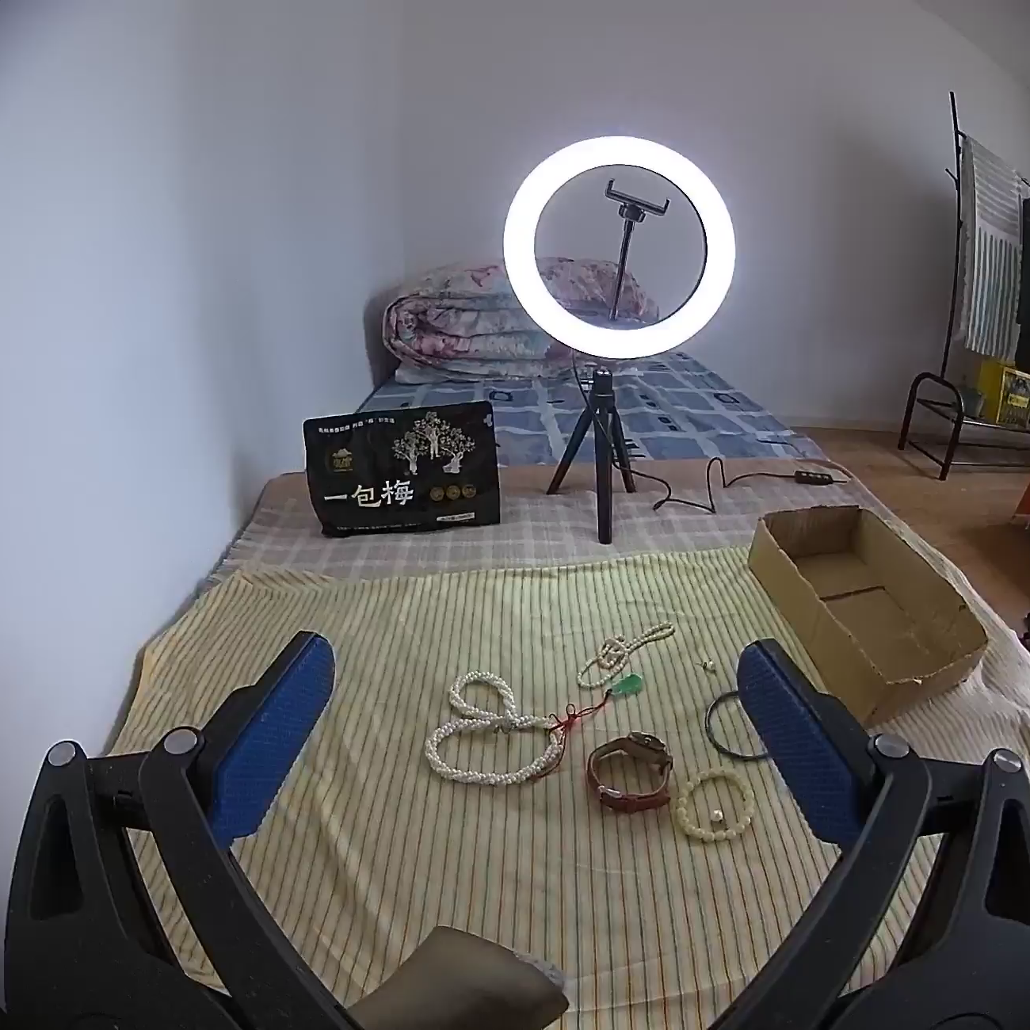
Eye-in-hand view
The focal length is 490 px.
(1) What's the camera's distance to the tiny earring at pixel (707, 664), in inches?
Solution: 15.4 inches
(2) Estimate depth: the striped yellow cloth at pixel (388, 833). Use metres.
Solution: 0.261 metres
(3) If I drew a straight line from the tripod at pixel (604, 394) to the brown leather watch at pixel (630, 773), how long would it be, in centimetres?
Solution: 42.3 centimetres
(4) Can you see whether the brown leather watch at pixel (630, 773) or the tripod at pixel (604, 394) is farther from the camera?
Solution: The tripod
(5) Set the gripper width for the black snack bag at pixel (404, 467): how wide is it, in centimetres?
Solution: 15.0 centimetres
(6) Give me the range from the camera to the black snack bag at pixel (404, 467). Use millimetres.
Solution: 577 millimetres
